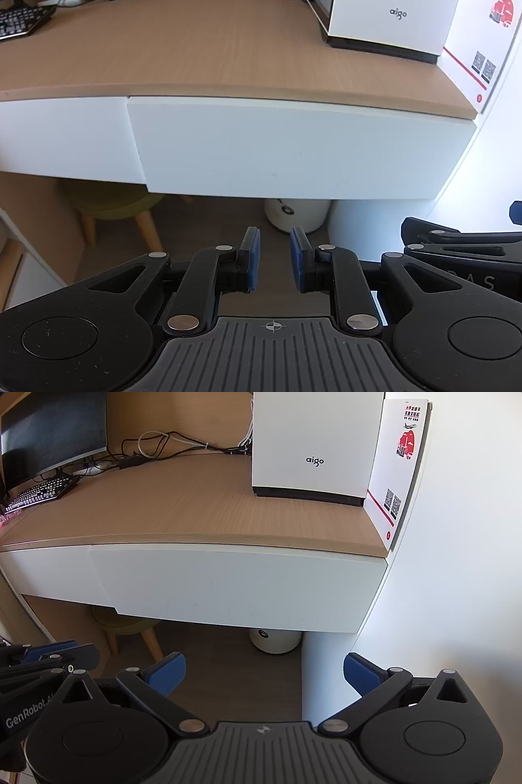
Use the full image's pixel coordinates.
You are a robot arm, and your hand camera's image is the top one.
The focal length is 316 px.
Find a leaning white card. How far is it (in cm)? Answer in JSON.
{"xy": [487, 34], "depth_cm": 33.7}
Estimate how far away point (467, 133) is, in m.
0.399
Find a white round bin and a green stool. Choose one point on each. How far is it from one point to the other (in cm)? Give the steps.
White round bin: at (298, 213), depth: about 107.3 cm
Green stool: at (117, 205), depth: about 77.9 cm
Difference across the image: about 51.3 cm
Depth difference = 107.3 - 77.9 = 29.4 cm
Distance = sqrt(difference across the image^2 + depth difference^2) = sqrt(51.3^2 + 29.4^2) = 59.1 cm
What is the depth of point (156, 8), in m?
0.571
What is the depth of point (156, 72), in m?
0.354
